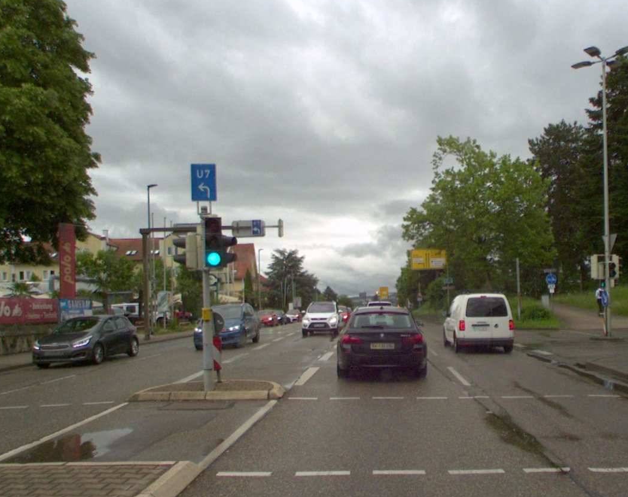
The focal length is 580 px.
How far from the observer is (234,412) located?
824 cm

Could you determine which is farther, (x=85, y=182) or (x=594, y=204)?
(x=594, y=204)

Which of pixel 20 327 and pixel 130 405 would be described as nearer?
pixel 130 405

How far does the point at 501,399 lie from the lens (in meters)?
8.67

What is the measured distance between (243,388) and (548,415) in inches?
191

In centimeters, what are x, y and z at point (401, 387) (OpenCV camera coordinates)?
(162, 249, 1027)

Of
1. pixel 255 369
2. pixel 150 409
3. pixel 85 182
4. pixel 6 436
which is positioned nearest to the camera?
pixel 6 436

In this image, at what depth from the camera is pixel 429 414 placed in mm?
7631

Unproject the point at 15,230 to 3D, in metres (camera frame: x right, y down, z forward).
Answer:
(-15.58, -0.83, 32.71)

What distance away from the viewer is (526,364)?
13.1 m

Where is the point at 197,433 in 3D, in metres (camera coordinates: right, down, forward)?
(-1.37, 2.21, 7.01)

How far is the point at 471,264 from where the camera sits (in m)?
46.6

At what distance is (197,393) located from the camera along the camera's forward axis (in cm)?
955

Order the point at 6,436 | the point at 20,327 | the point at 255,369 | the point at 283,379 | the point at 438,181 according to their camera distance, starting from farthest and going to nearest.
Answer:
the point at 438,181 > the point at 20,327 > the point at 255,369 > the point at 283,379 > the point at 6,436

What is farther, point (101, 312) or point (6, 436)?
point (101, 312)

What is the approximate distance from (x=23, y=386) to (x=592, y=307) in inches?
1499

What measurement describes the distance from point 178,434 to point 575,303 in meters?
43.3

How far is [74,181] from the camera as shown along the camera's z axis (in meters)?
30.4

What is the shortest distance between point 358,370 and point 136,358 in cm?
1000

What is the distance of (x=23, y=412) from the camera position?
914 centimetres

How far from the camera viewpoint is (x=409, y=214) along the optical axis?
143ft

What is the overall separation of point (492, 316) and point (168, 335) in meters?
23.2

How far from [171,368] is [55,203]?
54.2ft
